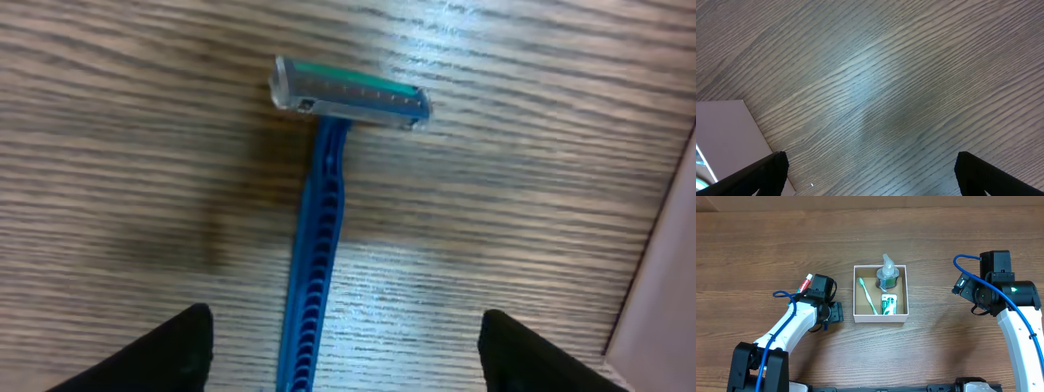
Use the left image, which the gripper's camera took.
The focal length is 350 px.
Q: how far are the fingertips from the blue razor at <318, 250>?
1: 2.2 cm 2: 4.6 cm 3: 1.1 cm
1: 2.2 cm
